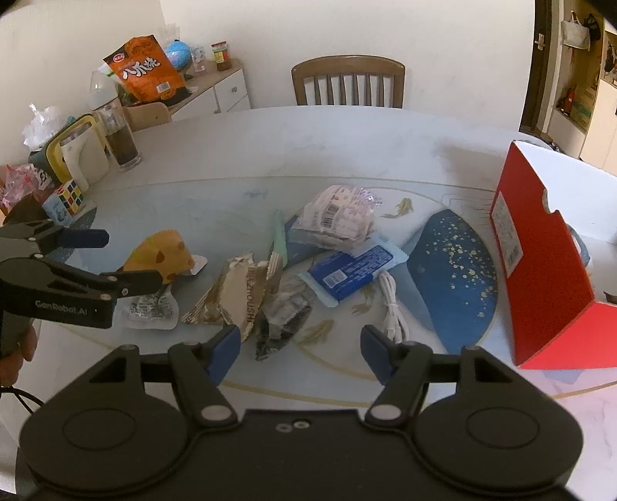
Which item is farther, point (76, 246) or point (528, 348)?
point (76, 246)

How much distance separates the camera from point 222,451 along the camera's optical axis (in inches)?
1.76

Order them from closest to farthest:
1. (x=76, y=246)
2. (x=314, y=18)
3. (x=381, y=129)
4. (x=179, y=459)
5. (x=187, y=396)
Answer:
1. (x=179, y=459)
2. (x=187, y=396)
3. (x=76, y=246)
4. (x=381, y=129)
5. (x=314, y=18)

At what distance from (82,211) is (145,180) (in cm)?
15.5

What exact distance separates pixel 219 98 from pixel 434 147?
2.764 ft

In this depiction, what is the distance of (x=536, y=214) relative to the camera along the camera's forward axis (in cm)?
18.5

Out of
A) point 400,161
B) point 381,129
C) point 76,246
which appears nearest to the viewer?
point 76,246

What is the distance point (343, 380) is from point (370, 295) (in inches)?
3.31

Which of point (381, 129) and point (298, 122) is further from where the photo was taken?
point (298, 122)

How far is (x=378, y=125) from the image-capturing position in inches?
19.36

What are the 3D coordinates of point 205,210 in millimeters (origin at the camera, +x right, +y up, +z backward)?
(-133, 72, -374)

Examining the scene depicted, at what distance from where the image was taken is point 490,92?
889mm

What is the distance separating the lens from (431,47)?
829mm

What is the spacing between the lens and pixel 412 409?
5.8 centimetres

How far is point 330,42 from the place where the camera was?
91.3 cm

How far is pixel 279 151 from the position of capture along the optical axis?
1.494 feet

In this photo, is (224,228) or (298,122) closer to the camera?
(224,228)

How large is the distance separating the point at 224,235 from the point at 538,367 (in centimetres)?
36.3

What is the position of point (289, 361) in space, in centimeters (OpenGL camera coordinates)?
(-1.0, -8.0, -22.7)

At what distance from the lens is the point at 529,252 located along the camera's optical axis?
0.197m

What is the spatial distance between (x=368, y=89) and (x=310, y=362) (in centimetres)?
117.3

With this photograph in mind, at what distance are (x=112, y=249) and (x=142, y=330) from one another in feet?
0.557

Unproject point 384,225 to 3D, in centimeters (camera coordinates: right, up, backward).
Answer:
(9.4, 4.4, -31.6)
